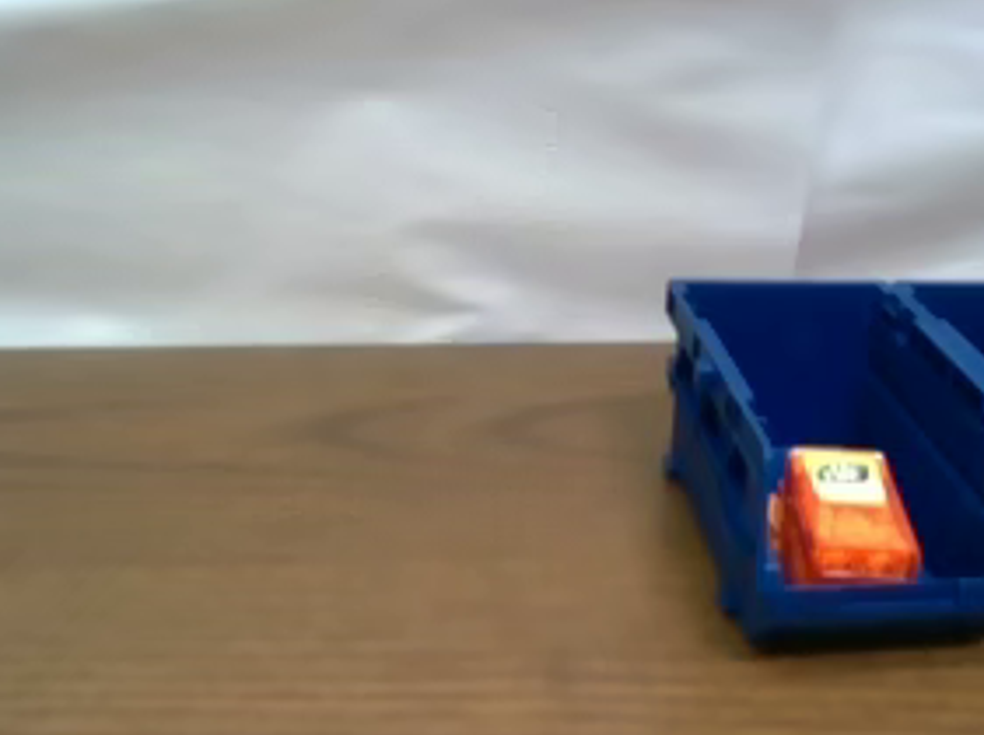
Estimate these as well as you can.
[request] Would the orange box at pixel x=842, y=530 mostly fit inside a crop of the image's right half?
[reply] yes
[request] Would the orange box at pixel x=842, y=530 get closer to the centre if the camera's view shifted right?
[reply] yes
